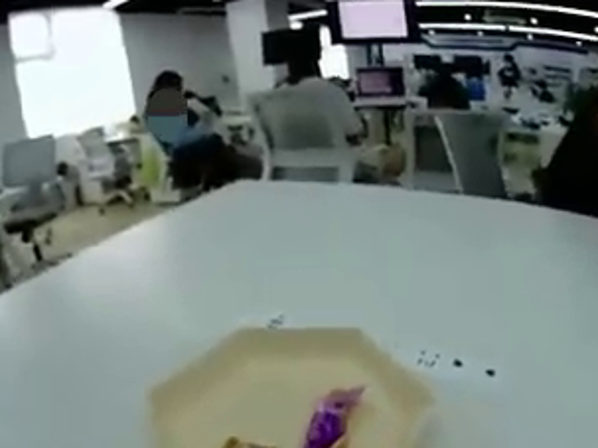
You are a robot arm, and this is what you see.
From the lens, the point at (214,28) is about 6520 millimeters away.
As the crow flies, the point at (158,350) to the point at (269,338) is 128 millimeters.
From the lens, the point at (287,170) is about 2006 millimeters away.
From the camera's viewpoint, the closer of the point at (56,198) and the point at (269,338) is the point at (269,338).
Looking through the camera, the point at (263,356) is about 371 millimeters away.
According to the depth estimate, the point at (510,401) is 298 millimeters from the camera.
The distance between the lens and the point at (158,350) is 409 millimeters.
